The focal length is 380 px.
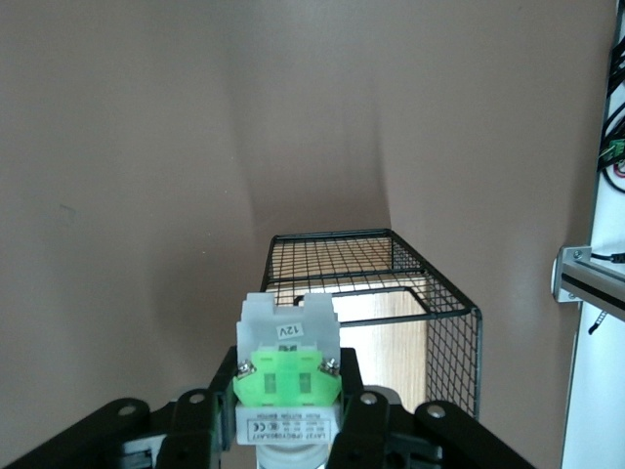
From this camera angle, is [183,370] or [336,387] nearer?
[336,387]

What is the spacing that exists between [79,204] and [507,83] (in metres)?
0.554

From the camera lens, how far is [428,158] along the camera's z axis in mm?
482

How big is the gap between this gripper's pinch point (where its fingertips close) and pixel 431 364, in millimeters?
245

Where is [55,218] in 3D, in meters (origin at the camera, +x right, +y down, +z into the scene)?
(-0.328, -0.026, 0.473)

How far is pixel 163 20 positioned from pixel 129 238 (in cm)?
26.4

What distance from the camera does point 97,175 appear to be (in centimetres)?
46.3

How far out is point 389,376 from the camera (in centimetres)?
37.3

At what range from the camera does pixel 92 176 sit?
0.463 meters

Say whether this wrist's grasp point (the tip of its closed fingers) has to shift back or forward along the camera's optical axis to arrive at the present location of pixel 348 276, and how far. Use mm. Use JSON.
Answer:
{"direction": "forward", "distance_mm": 187}

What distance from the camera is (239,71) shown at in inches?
17.50

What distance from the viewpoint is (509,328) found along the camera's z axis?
0.547 metres

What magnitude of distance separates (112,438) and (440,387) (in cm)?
34.6

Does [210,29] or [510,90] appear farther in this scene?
[510,90]

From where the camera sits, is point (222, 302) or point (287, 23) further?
point (222, 302)

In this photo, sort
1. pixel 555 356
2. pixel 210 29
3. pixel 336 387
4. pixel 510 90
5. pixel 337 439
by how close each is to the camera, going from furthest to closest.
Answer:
pixel 555 356
pixel 510 90
pixel 210 29
pixel 336 387
pixel 337 439

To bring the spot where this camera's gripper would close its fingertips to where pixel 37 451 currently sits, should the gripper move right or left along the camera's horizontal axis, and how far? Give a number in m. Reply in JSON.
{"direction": "left", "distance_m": 0.058}

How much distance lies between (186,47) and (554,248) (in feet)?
1.781

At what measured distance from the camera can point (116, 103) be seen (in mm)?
445

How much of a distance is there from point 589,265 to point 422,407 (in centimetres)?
51.3

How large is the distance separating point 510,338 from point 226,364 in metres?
0.528

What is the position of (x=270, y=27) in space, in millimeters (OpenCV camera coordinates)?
(-53, -244, 435)

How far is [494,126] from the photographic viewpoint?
1.566 ft

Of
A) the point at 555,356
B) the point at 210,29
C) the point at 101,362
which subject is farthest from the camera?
the point at 555,356

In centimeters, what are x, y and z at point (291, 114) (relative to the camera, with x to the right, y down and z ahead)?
(-2.9, -15.1, 45.9)

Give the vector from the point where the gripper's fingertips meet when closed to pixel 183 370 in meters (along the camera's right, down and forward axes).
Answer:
(-0.177, 0.125, 0.369)

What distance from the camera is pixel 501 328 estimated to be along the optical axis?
1.794 feet
